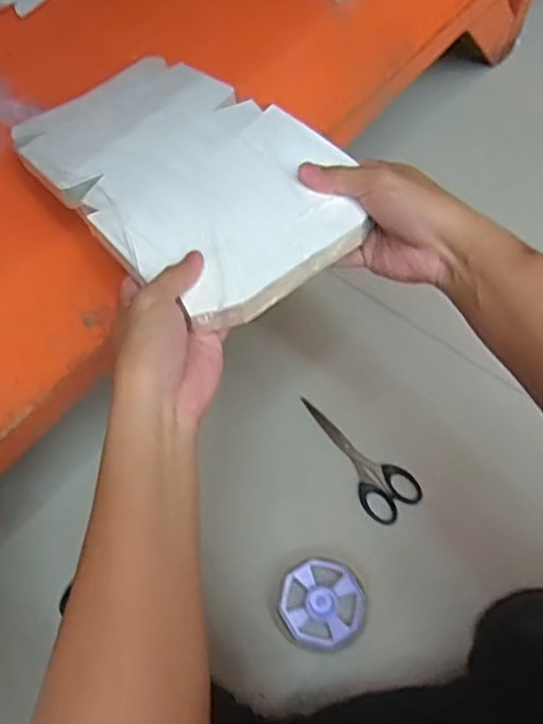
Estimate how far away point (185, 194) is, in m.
0.526
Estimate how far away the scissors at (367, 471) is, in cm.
67.3
